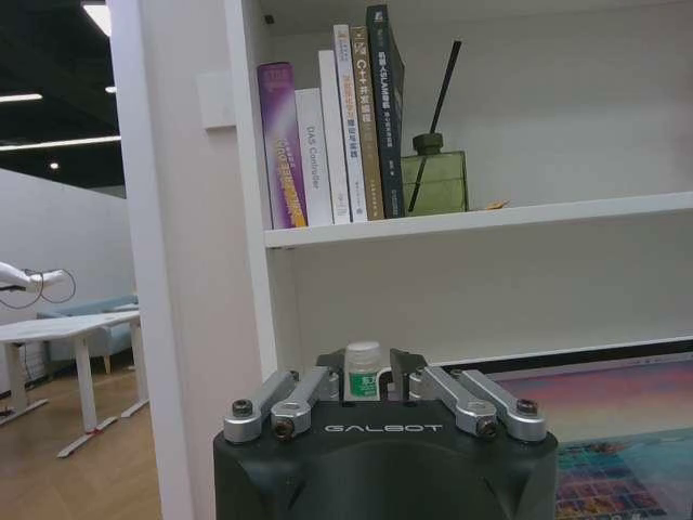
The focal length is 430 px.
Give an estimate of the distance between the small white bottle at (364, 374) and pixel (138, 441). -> 2.70 m
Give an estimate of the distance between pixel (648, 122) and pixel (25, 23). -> 5.93 m
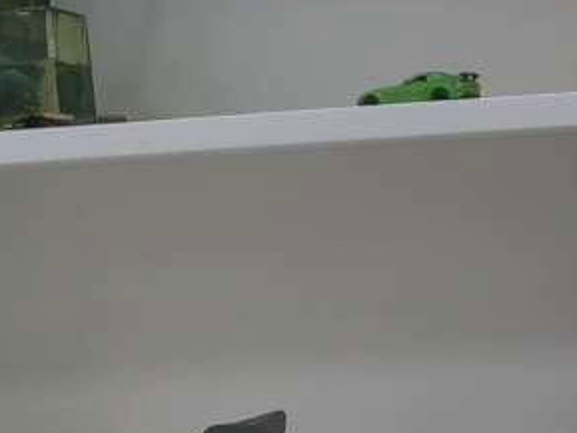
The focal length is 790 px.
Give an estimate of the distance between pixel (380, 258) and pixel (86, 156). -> 0.29 m
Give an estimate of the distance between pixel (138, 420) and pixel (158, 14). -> 0.35 m
